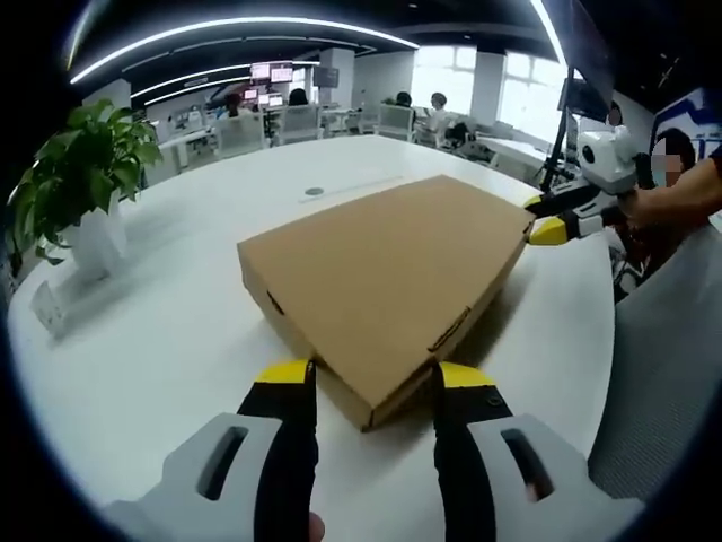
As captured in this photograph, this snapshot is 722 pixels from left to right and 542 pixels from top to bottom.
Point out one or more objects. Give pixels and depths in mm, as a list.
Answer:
- distant monitors (267, 75): 2257 mm
- shoe box (388, 271): 153 mm

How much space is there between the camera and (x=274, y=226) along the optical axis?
1.205 ft

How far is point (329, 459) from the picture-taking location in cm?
12.9

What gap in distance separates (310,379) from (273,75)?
365.6 cm

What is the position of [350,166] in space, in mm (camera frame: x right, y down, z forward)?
(-57, -273, 642)

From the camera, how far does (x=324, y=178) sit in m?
0.545

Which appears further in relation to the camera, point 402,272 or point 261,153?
point 261,153

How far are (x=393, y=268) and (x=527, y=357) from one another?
18.4 cm

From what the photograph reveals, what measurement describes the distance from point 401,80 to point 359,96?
5.054ft

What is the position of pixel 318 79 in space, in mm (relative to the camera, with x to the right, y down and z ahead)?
(-794, -2817, 2833)

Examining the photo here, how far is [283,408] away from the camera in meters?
0.069

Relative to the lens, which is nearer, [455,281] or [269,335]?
[455,281]

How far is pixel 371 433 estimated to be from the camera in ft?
0.488

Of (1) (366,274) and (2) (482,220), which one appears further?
(2) (482,220)

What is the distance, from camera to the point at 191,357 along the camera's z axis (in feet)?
0.575

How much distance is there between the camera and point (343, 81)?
545.4 cm

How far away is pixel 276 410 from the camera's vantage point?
0.219ft

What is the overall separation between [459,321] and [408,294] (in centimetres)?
3.4
